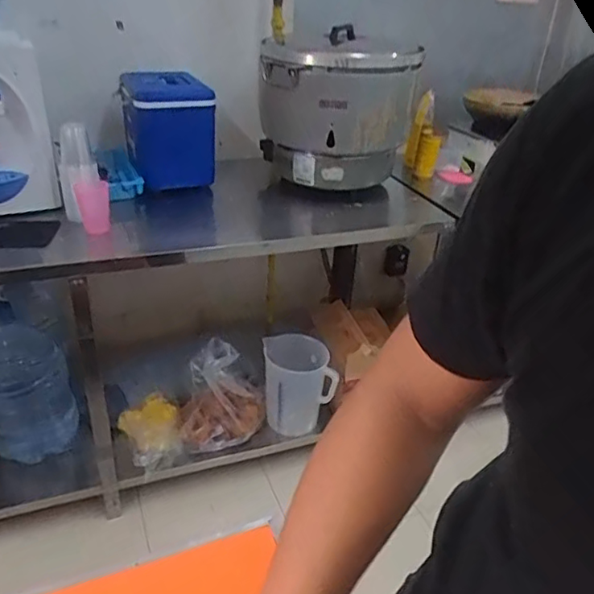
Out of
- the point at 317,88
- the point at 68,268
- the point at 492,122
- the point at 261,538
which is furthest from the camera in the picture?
the point at 492,122

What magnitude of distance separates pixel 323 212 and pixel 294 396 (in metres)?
0.57

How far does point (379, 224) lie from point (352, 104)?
0.38 meters

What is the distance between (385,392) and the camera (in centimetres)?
44.9

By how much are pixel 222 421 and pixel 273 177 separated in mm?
789

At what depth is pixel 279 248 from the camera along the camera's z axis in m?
1.48

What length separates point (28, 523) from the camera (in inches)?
61.52

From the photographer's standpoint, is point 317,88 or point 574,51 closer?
point 317,88

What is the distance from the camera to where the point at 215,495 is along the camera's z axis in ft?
5.71

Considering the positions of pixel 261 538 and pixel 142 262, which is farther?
pixel 142 262

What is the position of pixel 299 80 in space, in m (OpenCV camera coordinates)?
(0.007, -0.542, 1.438)

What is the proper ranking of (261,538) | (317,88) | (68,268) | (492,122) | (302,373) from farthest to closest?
(492,122), (302,373), (317,88), (68,268), (261,538)

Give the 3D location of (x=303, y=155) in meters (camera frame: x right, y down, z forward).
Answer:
(0.017, -0.396, 1.605)

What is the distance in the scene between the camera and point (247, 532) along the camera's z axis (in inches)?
29.41

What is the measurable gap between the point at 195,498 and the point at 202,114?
1125mm

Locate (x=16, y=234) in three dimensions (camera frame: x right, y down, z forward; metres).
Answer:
(-0.661, -0.147, 1.350)

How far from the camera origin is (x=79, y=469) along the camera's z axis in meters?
1.80

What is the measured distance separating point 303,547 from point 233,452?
138.5 centimetres

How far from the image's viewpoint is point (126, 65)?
2.00 meters

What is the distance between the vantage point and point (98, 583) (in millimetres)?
662

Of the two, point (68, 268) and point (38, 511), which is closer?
point (68, 268)

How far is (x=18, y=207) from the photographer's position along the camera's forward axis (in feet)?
4.99

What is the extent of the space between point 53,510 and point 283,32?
1529 millimetres
